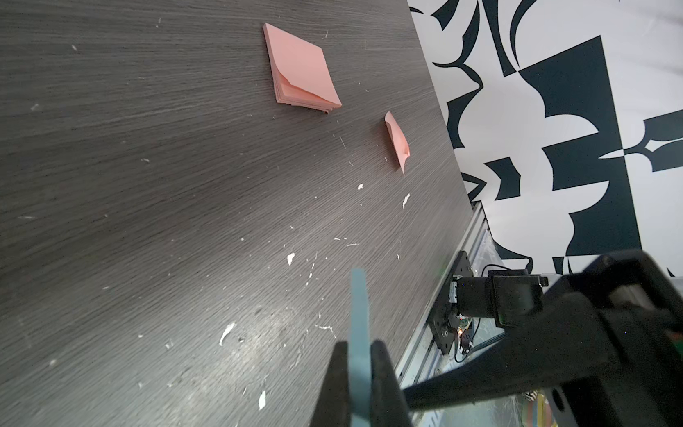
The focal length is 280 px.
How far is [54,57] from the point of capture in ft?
0.53

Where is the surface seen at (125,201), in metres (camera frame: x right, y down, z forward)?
(-0.133, -0.007, 0.177)

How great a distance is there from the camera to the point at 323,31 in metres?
0.34

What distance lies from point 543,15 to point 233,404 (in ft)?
2.39

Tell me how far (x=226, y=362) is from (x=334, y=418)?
172mm

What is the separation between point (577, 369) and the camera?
81 millimetres

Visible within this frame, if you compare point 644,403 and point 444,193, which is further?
point 444,193

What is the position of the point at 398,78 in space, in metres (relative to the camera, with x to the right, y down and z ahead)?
(0.102, -0.226, 0.478)

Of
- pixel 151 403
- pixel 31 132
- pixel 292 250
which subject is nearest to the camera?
pixel 31 132

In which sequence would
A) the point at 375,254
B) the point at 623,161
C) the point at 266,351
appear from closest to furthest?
the point at 266,351, the point at 375,254, the point at 623,161

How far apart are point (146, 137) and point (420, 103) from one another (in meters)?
0.47

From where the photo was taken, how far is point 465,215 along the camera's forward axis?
61.8 centimetres

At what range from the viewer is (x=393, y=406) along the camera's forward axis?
0.221 feet

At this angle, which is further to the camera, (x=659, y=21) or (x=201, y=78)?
(x=659, y=21)

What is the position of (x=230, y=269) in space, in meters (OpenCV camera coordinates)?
(-0.084, 0.040, 0.218)

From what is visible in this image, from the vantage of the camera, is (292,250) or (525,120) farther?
(525,120)

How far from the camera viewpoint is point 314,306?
0.27 meters

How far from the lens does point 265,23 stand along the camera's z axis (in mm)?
271

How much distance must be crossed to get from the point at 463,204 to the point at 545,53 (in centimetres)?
32.1

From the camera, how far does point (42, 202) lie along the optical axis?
152 millimetres

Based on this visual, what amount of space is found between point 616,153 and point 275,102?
652 mm

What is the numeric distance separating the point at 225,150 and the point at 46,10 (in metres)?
0.12

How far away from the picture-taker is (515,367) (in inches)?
3.47
